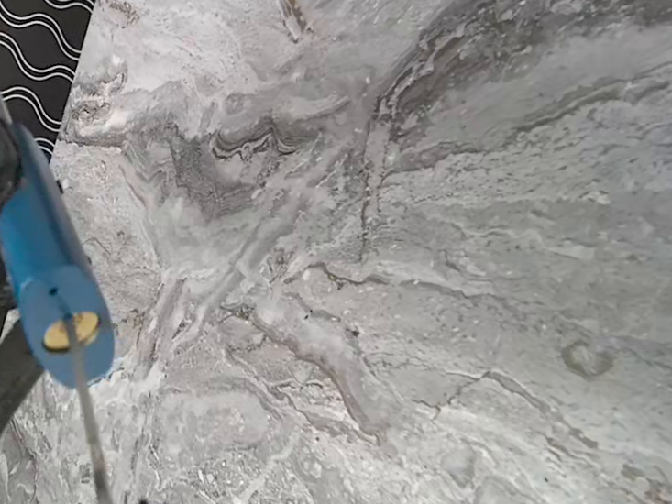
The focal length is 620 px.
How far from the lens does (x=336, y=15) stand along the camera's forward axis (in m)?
0.36

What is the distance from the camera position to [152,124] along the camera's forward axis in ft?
1.49

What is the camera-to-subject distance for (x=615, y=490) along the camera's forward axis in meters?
0.24

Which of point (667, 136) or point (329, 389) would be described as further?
point (329, 389)

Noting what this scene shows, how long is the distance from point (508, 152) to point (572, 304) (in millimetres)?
62

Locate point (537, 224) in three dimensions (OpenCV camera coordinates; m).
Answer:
(0.069, -0.011, 0.272)

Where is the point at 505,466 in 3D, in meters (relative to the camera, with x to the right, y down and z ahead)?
(0.053, 0.070, 0.258)

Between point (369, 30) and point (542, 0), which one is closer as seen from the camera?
point (542, 0)

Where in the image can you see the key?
[95, 452]

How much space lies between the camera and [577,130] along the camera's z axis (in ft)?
0.90

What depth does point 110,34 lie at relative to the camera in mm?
538

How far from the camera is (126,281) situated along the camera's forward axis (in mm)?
421

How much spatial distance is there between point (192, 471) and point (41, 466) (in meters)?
0.17

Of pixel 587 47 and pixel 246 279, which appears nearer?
pixel 587 47

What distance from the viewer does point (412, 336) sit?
29.0 cm

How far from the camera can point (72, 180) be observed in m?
0.51

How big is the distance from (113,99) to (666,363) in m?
0.42

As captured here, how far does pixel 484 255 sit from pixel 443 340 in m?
0.04
